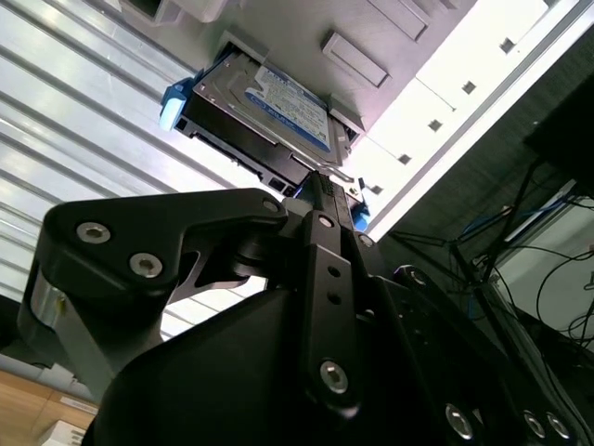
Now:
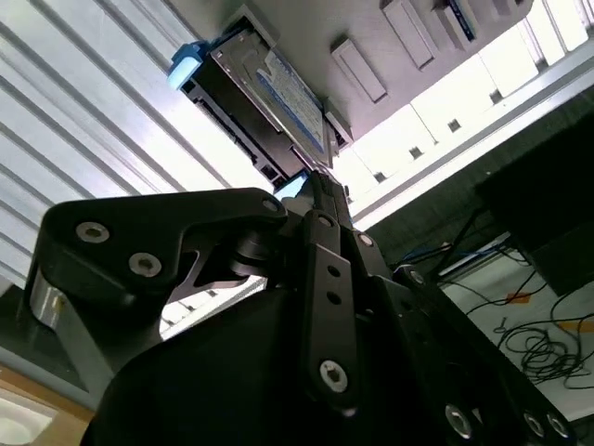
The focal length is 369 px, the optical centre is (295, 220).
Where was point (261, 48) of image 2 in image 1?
[250, 67]
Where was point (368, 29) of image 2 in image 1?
[353, 17]
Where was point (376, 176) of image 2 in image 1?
[400, 158]
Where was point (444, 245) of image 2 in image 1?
[504, 209]
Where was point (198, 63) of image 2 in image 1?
[182, 101]
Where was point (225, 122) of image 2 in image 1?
[223, 148]
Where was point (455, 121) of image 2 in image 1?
[469, 82]
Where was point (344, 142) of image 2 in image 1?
[356, 134]
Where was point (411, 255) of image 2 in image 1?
[471, 228]
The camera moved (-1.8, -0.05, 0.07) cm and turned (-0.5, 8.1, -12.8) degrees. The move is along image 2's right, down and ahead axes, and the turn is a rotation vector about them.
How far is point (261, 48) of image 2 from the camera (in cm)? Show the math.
In image 1: (250, 67)
Lens distortion: small
Corrected for the turn = (250, 67) rotated by (0.5, -8.1, 12.8) degrees = (233, 48)
Parallax in x = 233 - 261 = -28 px
Pixels from centre = 233 - 295 = -62 px
Depth = (focal length * move right - pixels from centre * move ahead) / parallax = (369 * (-1.8) - (-62) * 0.07) / (-28) = (-664.2 - (-4.34)) / (-28) = -659.86 / (-28) = 23.6 cm
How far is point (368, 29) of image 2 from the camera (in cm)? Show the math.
In image 1: (353, 17)
Lens distortion: small
Corrected for the turn = (353, 17) rotated by (0.5, -8.1, 12.8) degrees = (344, 29)
Parallax in x = 344 - 368 = -24 px
Pixels from centre = 344 - 295 = 49 px
Depth = (focal length * move right - pixels from centre * move ahead) / parallax = (369 * (-1.8) - 49 * 0.07) / (-24) = (-664.2 - 3.43) / (-24) = -667.63 / (-24) = 27.8 cm
